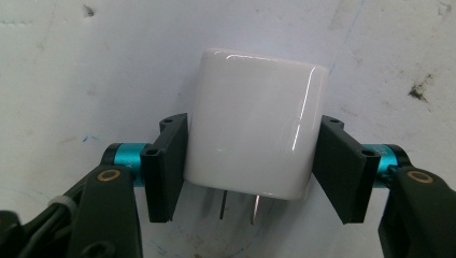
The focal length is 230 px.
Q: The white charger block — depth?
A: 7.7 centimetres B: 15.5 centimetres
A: A
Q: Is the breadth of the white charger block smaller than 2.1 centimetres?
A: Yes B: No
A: B
